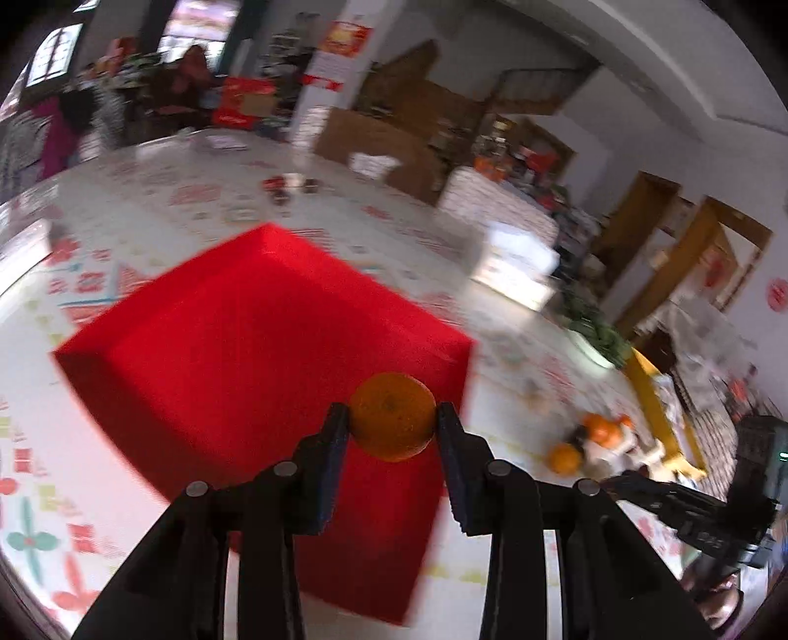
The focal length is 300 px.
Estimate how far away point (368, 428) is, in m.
0.11
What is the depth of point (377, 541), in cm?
14.3
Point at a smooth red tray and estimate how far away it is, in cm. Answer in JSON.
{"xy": [228, 358], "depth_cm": 18.7}
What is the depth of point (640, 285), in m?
2.30
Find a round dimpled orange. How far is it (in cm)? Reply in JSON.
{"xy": [392, 409], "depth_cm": 11.5}
